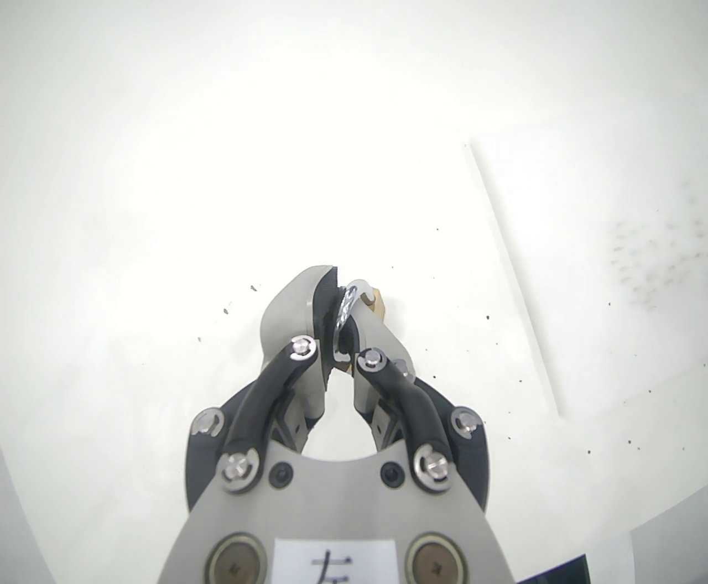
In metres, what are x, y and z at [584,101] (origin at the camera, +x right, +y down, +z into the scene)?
(0.175, -0.139, 0.174)

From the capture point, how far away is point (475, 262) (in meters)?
0.172

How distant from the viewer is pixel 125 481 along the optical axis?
6.68 inches

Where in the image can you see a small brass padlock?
(378, 308)

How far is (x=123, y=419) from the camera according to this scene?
170mm

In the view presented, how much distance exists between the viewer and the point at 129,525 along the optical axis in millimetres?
169

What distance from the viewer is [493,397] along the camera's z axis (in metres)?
0.171

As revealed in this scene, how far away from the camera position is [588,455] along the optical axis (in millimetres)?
171

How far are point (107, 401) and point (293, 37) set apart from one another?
0.925ft

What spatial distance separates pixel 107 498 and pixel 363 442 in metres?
0.187

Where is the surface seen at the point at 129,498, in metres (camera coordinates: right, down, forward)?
(-0.150, 0.144, 0.170)

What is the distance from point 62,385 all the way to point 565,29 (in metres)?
0.454

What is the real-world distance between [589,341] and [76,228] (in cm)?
36.1

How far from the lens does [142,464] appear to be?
0.170 metres

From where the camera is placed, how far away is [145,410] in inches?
6.70
